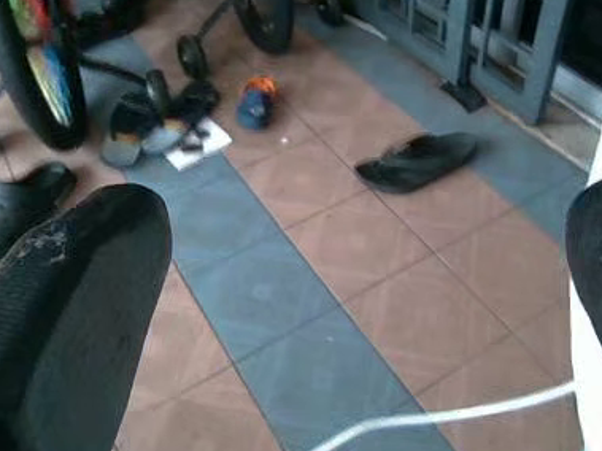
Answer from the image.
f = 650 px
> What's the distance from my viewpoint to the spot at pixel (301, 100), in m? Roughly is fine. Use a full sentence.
From the lens, the spot at pixel (301, 100) is about 1.32 m away.
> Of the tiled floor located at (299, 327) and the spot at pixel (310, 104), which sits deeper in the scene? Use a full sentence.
Out of the tiled floor located at (299, 327) and the spot at pixel (310, 104), the one further from the camera is the spot at pixel (310, 104).
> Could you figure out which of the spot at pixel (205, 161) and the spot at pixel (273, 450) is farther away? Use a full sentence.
Between the spot at pixel (205, 161) and the spot at pixel (273, 450), the one lying at greater depth is the spot at pixel (205, 161).
